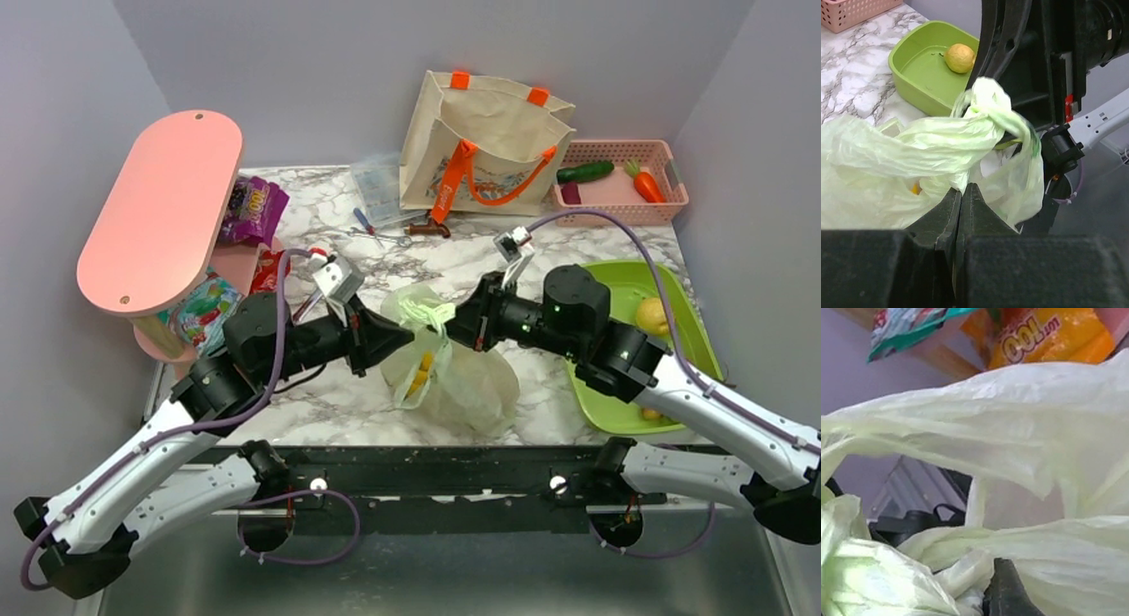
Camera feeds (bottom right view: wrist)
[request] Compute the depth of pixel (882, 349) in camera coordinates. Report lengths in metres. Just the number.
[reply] 0.466
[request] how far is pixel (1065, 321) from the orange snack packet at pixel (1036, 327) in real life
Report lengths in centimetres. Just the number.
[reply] 3.1
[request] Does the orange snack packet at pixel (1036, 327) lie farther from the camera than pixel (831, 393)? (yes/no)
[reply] No
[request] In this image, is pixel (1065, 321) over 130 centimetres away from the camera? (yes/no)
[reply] No
